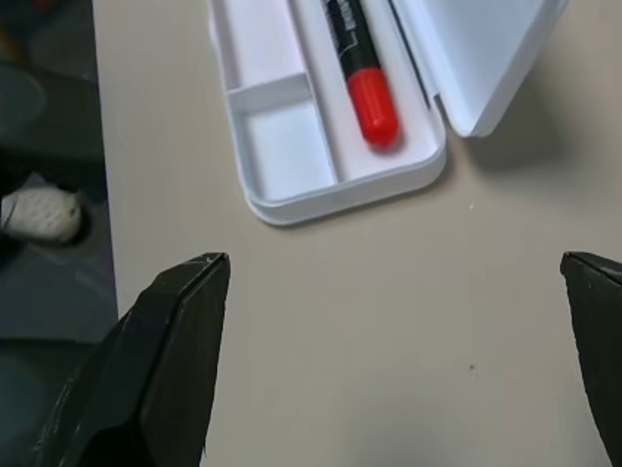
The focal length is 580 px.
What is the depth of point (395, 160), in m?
0.239
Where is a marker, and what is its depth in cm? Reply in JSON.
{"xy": [367, 82], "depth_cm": 24.4}
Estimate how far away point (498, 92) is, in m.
0.195
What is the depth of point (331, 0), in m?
0.266
